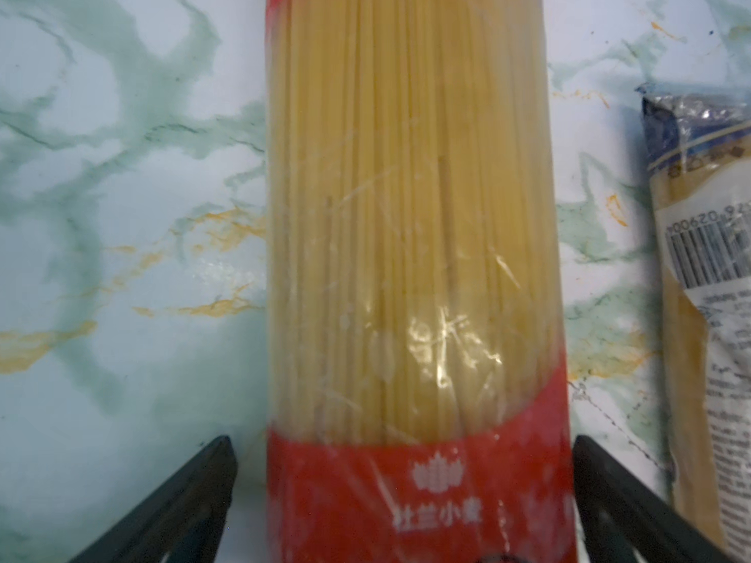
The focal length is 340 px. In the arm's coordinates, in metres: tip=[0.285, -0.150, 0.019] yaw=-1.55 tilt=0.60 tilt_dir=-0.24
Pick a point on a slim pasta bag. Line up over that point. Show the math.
Slim pasta bag: at (421, 477)
Where the gripper would land: (397, 455)
Error right in the image ≈ 0.000 m
Error up in the image ≈ 0.006 m (measured parallel to the ground, though from here the point appears below the landing spot)
Image right, in the arm's axes = (cos(yaw), sin(yaw)) = (cos(-1.55), sin(-1.55)) = (0.021, -1.000)
Image up, in the arm's axes = (-sin(yaw), cos(yaw)) = (1.000, 0.021)
Move = error right × image right + error up × image up = 0.000 × (0.021, -1.000) + 0.006 × (1.000, 0.021) = (0.006, 0.000) m
New position = tip + move = (0.285, -0.150) + (0.006, 0.000) = (0.291, -0.150) m
Distance to move = √(0.006² + 0.000²) = 0.006 m
Lined up to begin with (within 0.02 m)? 0.006 < 0.02, so yes
